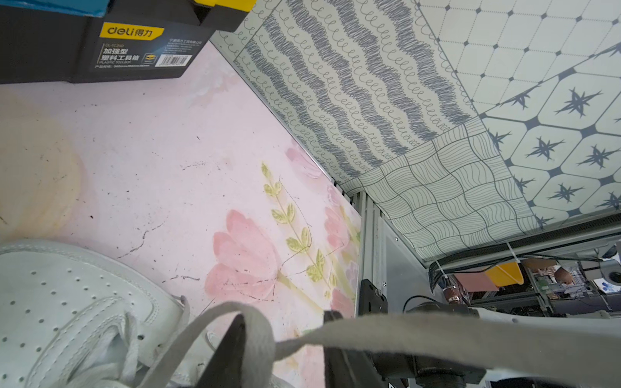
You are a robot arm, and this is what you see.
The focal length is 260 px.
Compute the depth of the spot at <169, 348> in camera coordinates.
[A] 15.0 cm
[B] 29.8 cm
A
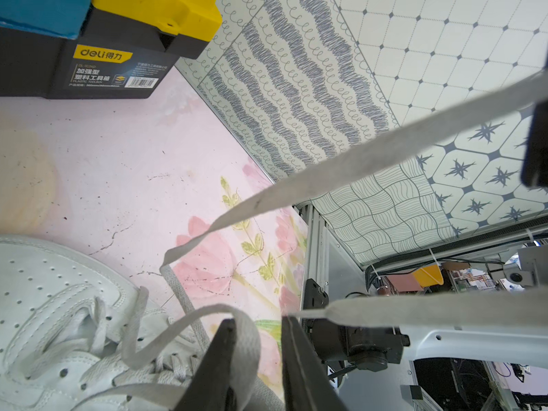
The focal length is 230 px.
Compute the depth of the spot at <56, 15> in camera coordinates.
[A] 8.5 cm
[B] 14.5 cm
B
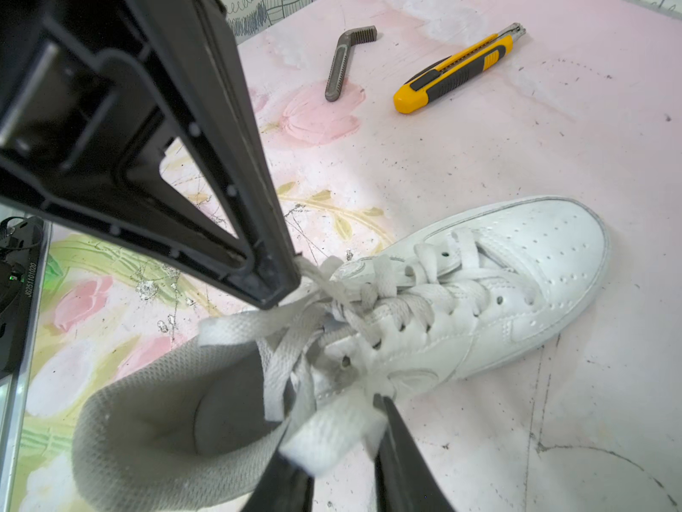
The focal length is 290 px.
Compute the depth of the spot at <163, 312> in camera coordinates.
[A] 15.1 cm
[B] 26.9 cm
B
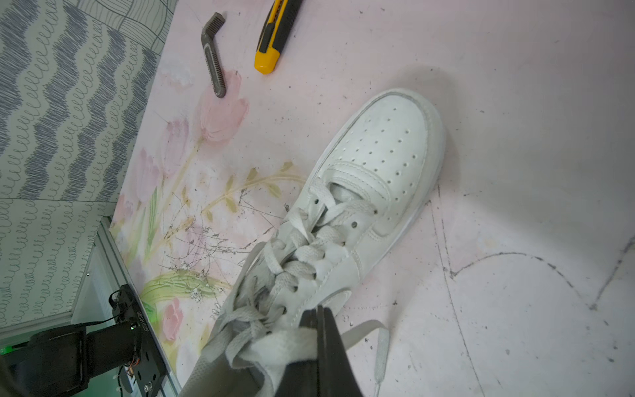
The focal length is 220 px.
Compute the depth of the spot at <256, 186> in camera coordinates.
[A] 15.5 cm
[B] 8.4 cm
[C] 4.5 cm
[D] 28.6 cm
D
